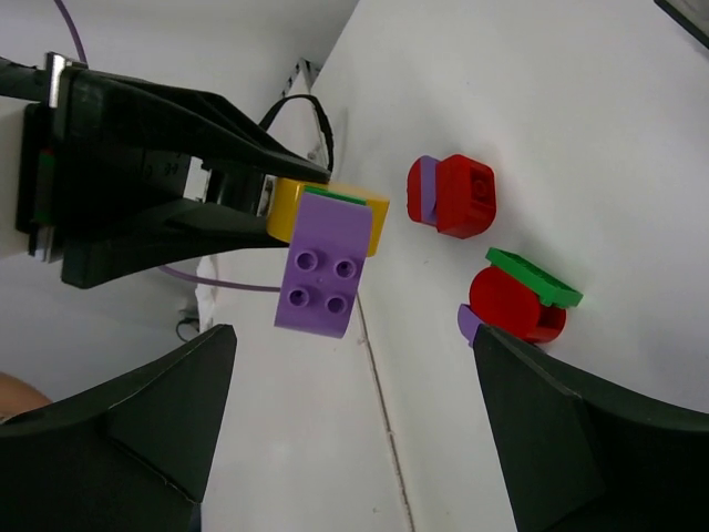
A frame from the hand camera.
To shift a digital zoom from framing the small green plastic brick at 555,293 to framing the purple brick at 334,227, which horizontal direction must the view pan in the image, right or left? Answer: Left
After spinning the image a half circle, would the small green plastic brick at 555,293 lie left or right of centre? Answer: Left
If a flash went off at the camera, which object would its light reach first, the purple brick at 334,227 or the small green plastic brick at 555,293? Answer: The purple brick
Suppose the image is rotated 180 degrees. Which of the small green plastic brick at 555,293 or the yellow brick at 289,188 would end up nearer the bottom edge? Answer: The yellow brick
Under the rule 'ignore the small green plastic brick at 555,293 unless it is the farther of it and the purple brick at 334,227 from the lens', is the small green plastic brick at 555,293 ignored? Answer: No
